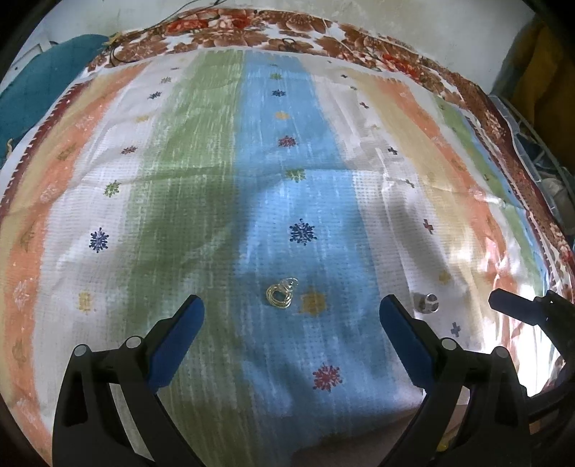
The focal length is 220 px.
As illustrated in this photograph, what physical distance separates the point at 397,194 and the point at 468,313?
0.160m

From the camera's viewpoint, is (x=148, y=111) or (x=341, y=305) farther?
(x=148, y=111)

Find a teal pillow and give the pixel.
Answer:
[32, 89]

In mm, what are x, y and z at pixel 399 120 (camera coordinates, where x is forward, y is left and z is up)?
(318, -192, 208)

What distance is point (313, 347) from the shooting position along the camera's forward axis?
0.476 feet

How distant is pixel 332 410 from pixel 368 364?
0.149 ft

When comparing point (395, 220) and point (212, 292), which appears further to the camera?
point (395, 220)

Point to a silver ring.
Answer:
(425, 303)

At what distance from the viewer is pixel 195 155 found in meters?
0.203

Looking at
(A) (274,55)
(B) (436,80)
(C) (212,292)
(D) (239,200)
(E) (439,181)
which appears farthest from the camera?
(B) (436,80)

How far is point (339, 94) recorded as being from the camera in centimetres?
31.1

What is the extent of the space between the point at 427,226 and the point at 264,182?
17.9 cm

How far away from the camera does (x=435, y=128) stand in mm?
367

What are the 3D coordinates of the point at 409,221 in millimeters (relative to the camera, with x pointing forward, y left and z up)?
(209, -124, 17)

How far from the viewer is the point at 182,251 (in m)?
0.159

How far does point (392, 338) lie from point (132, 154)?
28.4 centimetres

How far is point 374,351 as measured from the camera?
149mm

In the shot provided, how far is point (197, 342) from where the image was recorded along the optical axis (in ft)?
0.427

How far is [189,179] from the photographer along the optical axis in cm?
18.8

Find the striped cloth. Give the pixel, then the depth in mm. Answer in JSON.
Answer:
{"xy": [201, 187], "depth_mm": 187}
